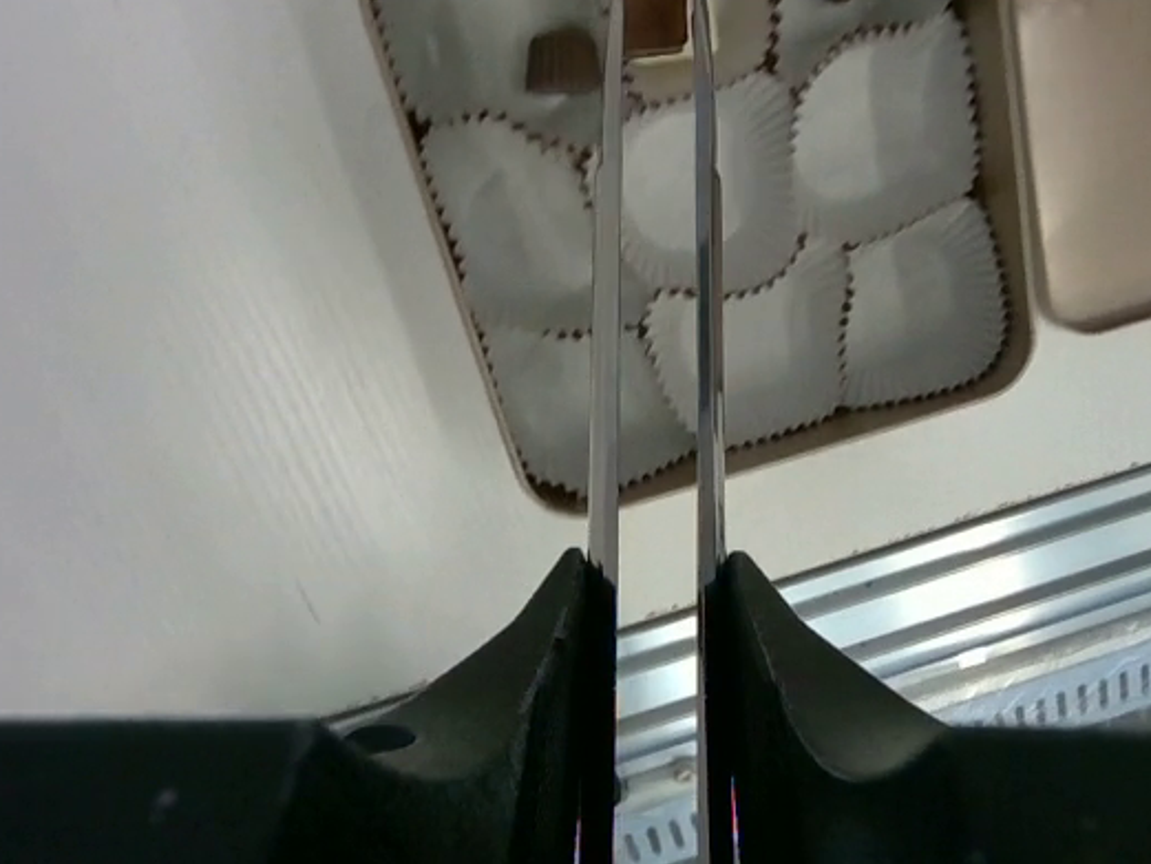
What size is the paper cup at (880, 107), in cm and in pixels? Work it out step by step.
True size ≈ 6.4 cm
Opposite edges: (874, 36), (892, 229)
Apparent size = √((892 - 874)² + (229 - 36)²) = 194 px
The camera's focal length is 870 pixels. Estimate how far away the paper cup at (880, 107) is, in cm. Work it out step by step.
Distance = focal length × true size / apparent size = 870 × 6.4 / 194 = 28.7 cm
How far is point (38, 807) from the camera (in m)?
0.032
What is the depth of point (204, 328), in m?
0.307
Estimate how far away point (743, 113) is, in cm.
28.3
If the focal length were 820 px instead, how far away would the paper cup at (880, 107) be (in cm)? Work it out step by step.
Distance = focal length × true size / apparent size = 820 × 6.4 / 194 = 27.1 cm
